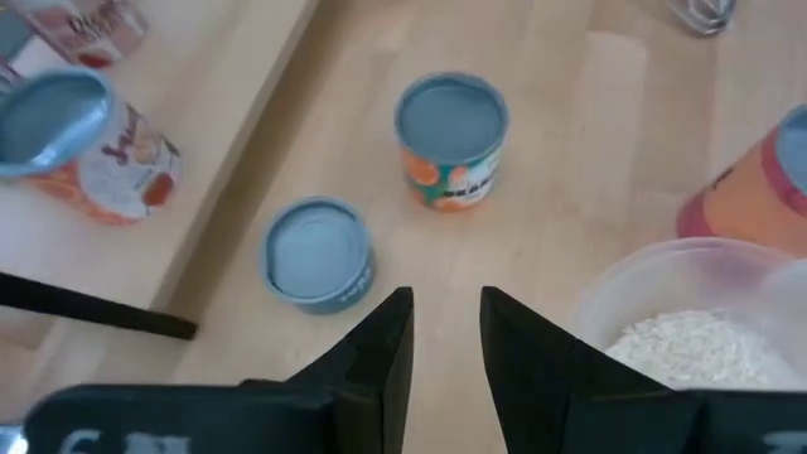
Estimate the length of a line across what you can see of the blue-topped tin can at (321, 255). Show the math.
Actual span ≈ 6.2 cm
Edges: (262, 255), (373, 255)
Span in the image = 373 − 262 = 111 px
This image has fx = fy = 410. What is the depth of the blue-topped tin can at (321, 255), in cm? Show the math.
Depth = focal length × actual span / span in the image = 410 × 6.2 / 111 = 22.9 cm
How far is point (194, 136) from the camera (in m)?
0.255
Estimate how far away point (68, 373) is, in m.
0.246
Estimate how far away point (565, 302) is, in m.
0.242
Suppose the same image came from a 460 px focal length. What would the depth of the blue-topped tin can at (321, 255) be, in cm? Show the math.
Depth = focal length × actual span / span in the image = 460 × 6.2 / 111 = 25.7 cm
